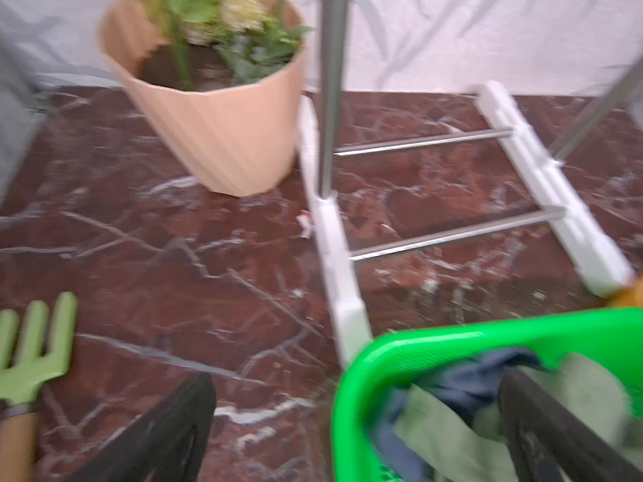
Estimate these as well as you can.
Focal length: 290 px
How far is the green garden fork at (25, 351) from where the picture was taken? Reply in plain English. Looking through the camera, the green garden fork at (25, 351) is about 29 cm away.
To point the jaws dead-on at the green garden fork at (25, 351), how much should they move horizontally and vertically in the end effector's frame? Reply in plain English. Aligning the claw with the green garden fork at (25, 351) in the gripper frame takes 33 cm to the left and 15 cm down.
